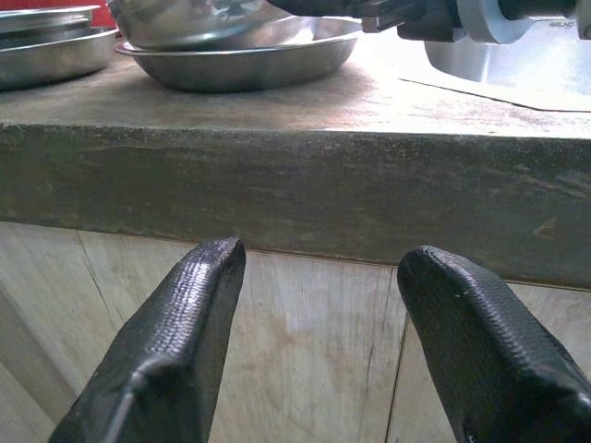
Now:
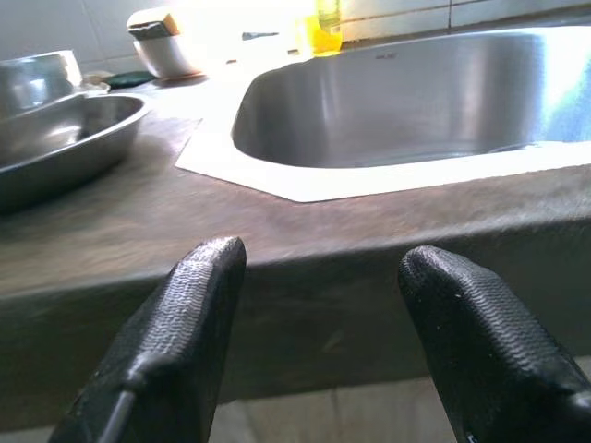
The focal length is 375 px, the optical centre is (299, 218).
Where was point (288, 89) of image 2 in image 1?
[450, 45]
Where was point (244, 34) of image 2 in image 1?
out of view
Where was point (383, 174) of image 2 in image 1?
out of view
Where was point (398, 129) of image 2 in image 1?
hidden
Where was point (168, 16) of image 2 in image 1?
out of view
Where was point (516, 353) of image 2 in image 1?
on the gripper
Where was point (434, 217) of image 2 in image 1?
out of view
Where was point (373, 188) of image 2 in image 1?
out of view
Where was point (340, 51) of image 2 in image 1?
hidden
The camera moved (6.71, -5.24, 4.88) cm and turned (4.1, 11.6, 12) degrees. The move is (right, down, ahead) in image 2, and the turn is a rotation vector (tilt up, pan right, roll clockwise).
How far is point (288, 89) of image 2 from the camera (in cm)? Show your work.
Same point in image 1: (450, 45)
Lens distortion: small
Without the rotation = (450, 45) rotated by (-4.1, -11.6, -12) degrees = (332, 66)
Shift in x = 332 - 288 = 44 px
Pixels from centre = 332 - 299 = 33 px
Depth = (focal length * move right - pixels from centre * move ahead) / shift = (375 * 6.71 - 33 * 4.88) / 44 = (2516.25 - 161.04) / 44 = 2355.21 / 44 = 53.5 cm
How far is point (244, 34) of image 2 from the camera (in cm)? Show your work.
Same point in image 1: out of view, so can't triangulate
Estimated depth: about 58.8 cm
